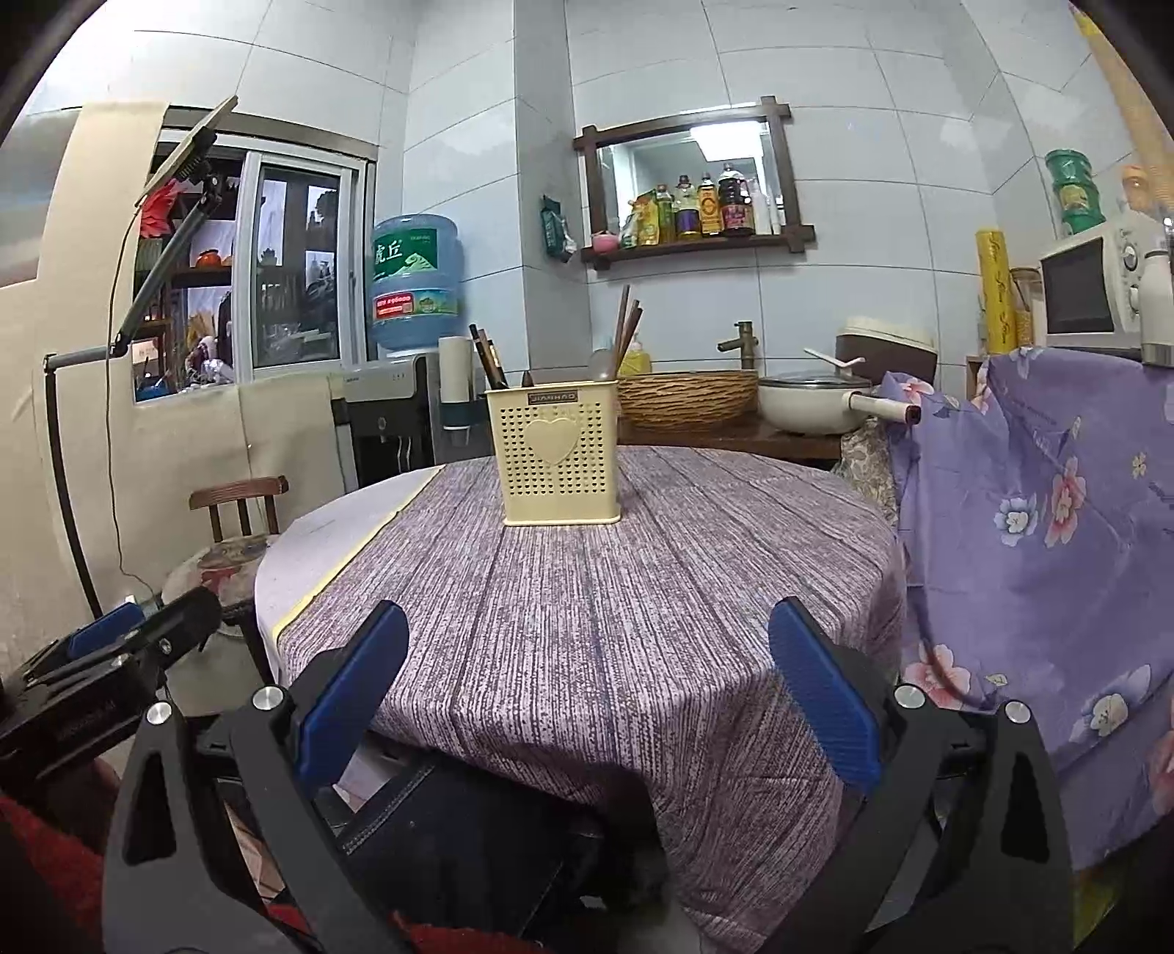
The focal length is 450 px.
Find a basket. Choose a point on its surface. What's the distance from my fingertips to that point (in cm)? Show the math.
Where the fingertips would meet: pixel (592, 598), depth ≈ 12.9 cm
Basket: pixel (552, 432), depth ≈ 47.5 cm
Ahead = object depth - fingertip depth = 47.5 - 12.9 = 34.6 cm
Right of the fingertips ≈ -3.9 cm
Down from the fingertips ≈ -8.0 cm
Distance = sqrt(ahead^2 + right^2 + down^2) = sqrt(34.6^2 + (-3.9)^2 + (-8.0)^2) = 35.7 cm
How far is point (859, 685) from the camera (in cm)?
7.1
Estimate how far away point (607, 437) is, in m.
0.473
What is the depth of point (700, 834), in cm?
22.9
